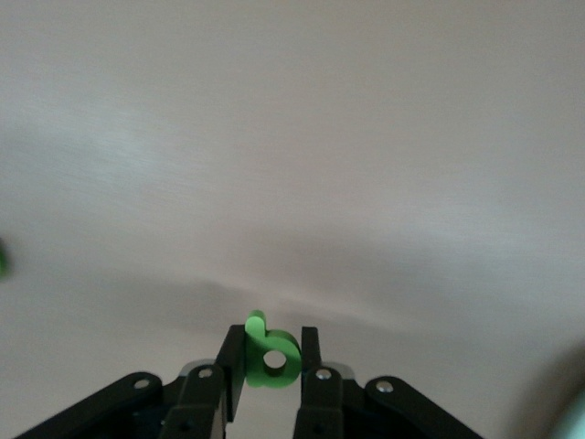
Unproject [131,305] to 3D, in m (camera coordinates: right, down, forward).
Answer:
(-0.092, 0.046, 0.198)

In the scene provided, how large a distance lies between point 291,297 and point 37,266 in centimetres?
14.1

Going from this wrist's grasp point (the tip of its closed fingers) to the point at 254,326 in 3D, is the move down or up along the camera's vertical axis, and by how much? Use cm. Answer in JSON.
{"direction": "up", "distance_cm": 1.9}

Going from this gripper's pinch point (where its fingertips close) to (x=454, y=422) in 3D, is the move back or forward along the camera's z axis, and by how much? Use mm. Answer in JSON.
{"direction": "back", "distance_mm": 70}

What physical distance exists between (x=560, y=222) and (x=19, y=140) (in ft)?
1.037

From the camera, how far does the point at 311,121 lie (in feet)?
0.660

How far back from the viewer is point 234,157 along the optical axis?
199 millimetres

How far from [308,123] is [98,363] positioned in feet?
0.593

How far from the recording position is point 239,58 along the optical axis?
19.6 centimetres

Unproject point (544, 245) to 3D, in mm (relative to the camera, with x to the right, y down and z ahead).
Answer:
(153, 14, 216)

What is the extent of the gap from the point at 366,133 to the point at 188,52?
0.109m

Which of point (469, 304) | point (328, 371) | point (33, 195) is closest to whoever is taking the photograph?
point (328, 371)

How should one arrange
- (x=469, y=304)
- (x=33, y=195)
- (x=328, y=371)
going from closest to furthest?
(x=328, y=371), (x=33, y=195), (x=469, y=304)

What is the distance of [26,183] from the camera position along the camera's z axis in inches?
7.50

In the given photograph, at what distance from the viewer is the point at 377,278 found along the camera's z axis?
0.209m

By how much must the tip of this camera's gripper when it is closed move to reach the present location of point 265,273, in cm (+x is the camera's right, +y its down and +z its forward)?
(-0.7, -3.3, 3.9)

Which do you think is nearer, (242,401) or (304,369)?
(304,369)

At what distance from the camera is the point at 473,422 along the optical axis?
21.8 centimetres

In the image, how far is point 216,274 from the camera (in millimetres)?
201

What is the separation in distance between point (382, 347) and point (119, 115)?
0.656ft

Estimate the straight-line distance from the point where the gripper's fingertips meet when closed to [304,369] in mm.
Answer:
43

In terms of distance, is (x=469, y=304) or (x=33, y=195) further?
(x=469, y=304)

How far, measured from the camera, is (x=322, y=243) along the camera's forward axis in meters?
0.205

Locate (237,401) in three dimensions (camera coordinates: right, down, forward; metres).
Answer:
(-0.022, 0.068, 0.135)

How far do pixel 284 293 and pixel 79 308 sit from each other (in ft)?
0.376

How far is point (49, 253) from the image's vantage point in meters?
0.193

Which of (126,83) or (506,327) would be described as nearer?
(126,83)
